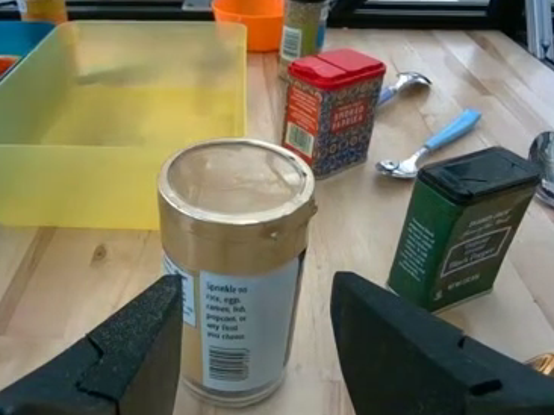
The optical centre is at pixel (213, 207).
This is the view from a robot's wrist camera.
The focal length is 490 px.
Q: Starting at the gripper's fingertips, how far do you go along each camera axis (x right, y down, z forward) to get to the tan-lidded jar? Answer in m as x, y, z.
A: (-0.002, -0.020, 0.063)
